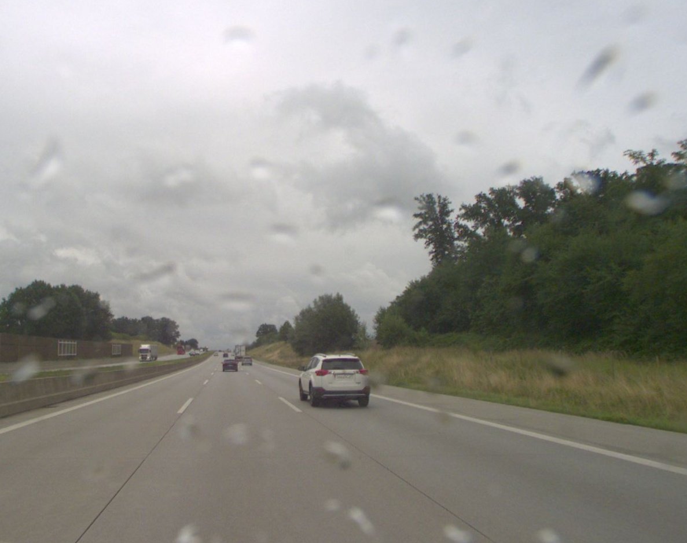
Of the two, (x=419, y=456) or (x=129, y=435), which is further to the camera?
(x=129, y=435)

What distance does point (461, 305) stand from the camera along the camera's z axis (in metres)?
78.1

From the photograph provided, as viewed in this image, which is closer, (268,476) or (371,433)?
(268,476)

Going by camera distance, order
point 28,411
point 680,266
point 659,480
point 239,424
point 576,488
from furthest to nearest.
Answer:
point 680,266 > point 28,411 > point 239,424 > point 659,480 > point 576,488

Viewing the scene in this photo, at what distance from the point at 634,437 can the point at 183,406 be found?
12.0 meters

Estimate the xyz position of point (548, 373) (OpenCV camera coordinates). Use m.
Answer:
(9.73, 5.16, 30.10)

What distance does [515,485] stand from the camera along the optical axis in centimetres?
693

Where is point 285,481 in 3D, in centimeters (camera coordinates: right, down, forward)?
(-73, 254, 662)

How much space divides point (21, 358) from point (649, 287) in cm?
6403

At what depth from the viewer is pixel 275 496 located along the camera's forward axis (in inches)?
230

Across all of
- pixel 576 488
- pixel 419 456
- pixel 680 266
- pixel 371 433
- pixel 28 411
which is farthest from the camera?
pixel 680 266

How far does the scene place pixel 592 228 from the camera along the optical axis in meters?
58.0

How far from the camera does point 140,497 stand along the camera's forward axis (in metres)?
5.61

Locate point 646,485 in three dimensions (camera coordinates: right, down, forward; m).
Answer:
(3.47, 2.54, 7.25)

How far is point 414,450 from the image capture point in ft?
30.8

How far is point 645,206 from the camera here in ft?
178

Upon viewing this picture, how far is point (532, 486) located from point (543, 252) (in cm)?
5191

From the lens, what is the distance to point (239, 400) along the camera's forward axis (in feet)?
64.2

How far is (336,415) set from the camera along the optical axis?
14936 mm

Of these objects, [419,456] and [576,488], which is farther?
[419,456]

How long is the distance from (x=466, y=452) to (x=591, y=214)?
54024mm

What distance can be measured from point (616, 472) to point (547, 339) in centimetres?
4728

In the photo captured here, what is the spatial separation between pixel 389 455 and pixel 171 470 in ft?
11.6
